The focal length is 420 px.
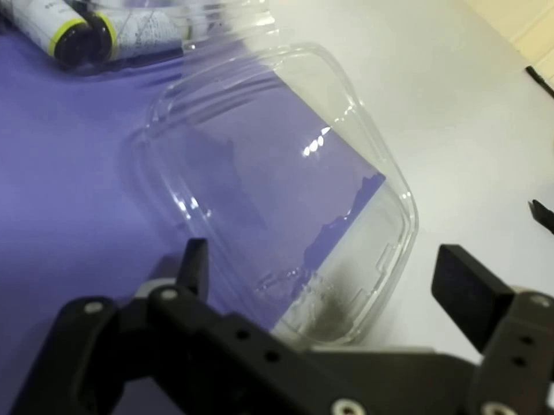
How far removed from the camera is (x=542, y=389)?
80 mm

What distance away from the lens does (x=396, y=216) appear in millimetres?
285

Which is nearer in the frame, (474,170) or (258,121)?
(258,121)

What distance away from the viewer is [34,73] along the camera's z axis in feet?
0.614

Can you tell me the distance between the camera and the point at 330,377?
0.078m

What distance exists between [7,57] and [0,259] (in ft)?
0.335

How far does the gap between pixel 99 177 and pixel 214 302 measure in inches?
2.82

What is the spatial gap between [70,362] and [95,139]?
0.124m

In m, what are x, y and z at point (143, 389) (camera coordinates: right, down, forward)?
(-0.045, 0.061, 0.138)

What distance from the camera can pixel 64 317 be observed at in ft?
0.328

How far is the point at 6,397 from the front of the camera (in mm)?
116

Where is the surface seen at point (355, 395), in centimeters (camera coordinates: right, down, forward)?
(1.3, 3.3, 7.5)

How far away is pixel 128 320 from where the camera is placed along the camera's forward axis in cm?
10.9

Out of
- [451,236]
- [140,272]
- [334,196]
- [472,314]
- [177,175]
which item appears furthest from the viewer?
[451,236]

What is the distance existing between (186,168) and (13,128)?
0.076 metres

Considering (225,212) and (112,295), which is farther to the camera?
(225,212)

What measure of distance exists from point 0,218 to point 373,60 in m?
0.372

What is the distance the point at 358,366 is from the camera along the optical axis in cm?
9.3

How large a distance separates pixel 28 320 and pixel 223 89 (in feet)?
0.579

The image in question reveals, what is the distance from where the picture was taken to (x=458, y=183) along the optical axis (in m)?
0.368

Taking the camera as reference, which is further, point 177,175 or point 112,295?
point 177,175

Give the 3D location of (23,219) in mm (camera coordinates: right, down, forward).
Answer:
(-92, 4, 147)

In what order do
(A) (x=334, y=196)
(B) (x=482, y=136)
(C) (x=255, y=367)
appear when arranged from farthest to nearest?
1. (B) (x=482, y=136)
2. (A) (x=334, y=196)
3. (C) (x=255, y=367)
